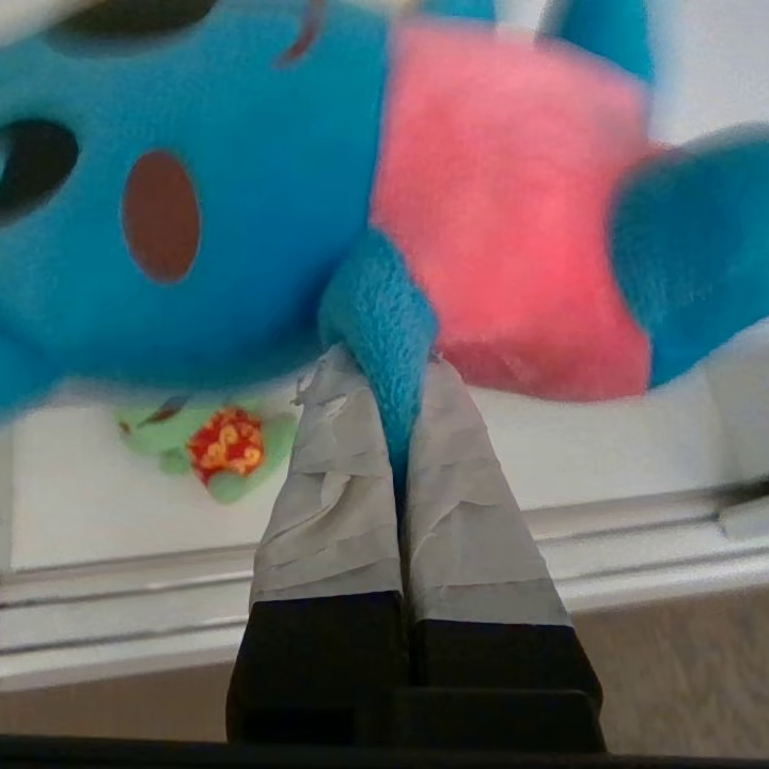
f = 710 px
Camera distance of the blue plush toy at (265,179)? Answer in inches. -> Approx. 4.5 in.
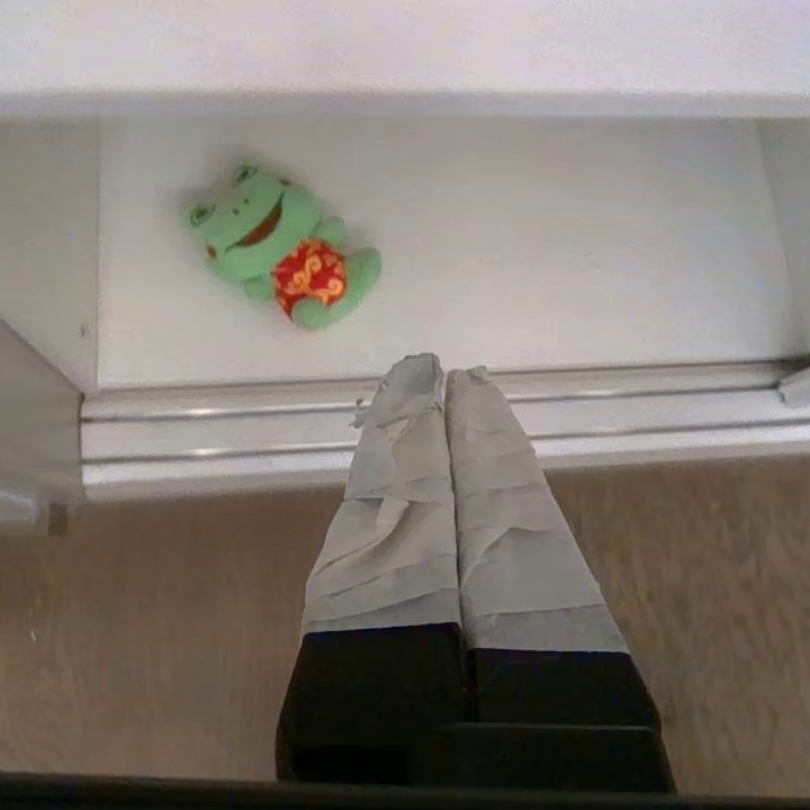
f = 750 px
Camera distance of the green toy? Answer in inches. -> Approx. 28.6 in.
